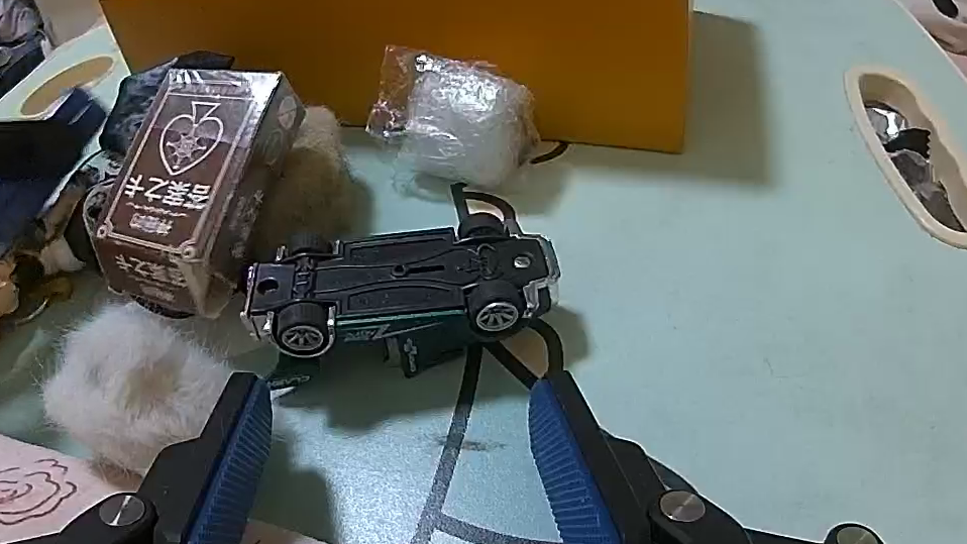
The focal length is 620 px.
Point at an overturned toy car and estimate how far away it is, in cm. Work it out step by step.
Position in the image: (400, 293)
Opposite edges: (271, 342), (543, 237)
Size in pixels = √((543 - 271)² + (342 - 237)²) = 292 px
Physical size ≈ 6.3 cm
Distance = focal length × physical size / size in pixels = 620 × 6.3 / 292 = 13.4 cm
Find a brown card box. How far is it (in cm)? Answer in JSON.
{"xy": [188, 182], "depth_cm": 14.5}
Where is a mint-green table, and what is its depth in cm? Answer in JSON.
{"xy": [753, 343], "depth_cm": 12.3}
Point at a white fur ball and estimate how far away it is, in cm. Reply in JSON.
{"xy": [127, 373], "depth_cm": 11.3}
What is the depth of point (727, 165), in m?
0.171
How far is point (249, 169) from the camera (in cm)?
14.7
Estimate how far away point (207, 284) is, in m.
0.136
